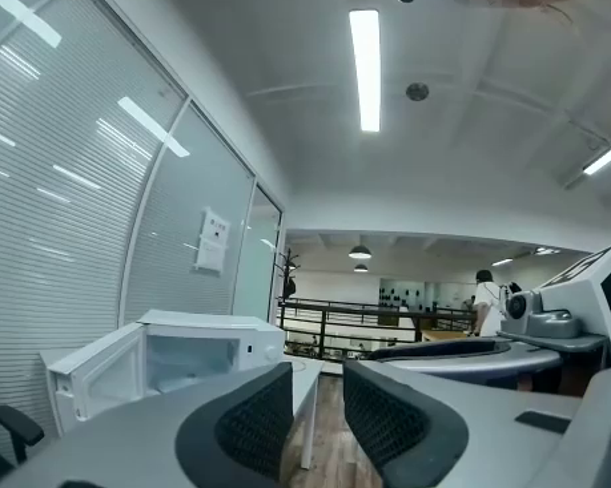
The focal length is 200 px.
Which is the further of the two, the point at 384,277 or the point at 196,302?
the point at 384,277

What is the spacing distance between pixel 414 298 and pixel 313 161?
3350 millimetres

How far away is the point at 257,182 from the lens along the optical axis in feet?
7.206

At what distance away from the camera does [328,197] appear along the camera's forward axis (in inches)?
117.32

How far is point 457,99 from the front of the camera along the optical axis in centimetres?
173.1

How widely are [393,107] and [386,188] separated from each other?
110.8 cm

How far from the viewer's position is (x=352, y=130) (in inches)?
101.95

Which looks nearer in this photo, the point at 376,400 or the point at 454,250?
the point at 376,400

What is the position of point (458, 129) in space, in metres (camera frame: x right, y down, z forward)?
(2.011, -1.600, 2.120)

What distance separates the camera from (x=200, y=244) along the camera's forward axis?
1.426m

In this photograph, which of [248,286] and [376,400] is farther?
[248,286]

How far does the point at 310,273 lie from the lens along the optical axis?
171.65 inches

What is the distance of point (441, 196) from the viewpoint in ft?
8.358

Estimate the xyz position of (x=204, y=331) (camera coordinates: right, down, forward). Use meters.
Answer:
(-0.295, 0.247, 0.516)

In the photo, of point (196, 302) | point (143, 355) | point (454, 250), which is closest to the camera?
point (143, 355)

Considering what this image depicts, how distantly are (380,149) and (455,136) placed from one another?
112.1cm

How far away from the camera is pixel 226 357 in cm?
69.6

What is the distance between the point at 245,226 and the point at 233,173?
0.526m

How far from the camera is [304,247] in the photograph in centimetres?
452.8

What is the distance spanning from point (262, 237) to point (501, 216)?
3425mm

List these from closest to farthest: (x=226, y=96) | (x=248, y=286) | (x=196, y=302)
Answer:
(x=196, y=302) < (x=226, y=96) < (x=248, y=286)

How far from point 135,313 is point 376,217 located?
108.86 inches

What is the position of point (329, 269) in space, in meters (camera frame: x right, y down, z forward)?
(0.517, 0.545, 4.295)
